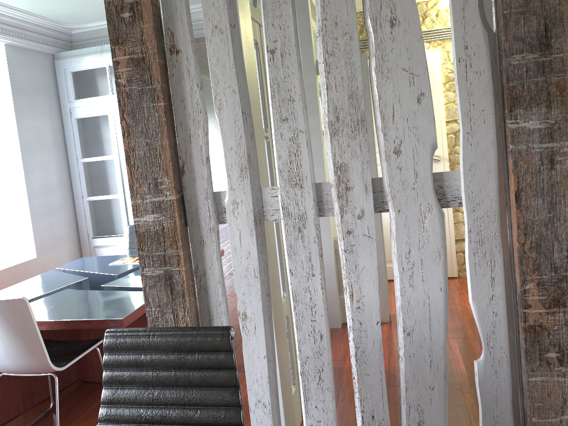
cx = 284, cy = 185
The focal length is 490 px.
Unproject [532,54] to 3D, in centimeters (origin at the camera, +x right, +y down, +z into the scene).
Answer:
(73, -38, 144)

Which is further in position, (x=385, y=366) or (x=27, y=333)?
(x=385, y=366)

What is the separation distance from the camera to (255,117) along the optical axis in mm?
2034

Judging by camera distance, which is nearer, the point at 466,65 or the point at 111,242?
the point at 466,65

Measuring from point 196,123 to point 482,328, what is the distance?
3.88 feet

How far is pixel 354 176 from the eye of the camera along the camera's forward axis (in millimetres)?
1634

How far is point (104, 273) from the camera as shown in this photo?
3.97 metres

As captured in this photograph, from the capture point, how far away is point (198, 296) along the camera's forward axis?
5.91 ft

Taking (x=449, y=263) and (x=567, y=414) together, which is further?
(x=449, y=263)

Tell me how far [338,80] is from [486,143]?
508mm

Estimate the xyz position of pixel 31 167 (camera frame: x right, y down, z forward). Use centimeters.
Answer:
(-253, -18, 492)

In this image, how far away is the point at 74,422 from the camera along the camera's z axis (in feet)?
9.77

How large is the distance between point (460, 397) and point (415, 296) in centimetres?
154

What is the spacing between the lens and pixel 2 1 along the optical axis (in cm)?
419

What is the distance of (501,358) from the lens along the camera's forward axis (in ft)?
5.23

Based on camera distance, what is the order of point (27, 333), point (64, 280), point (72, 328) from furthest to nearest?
point (64, 280) → point (72, 328) → point (27, 333)

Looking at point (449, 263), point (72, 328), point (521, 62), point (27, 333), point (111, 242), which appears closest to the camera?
point (521, 62)

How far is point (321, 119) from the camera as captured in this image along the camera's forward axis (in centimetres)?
394

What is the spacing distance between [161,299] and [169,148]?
1.81 feet

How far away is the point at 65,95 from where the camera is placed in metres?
5.38

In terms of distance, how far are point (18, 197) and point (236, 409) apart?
168 inches

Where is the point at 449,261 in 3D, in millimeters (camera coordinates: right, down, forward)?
(1676, 772, 4990)

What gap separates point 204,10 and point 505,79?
3.29 ft
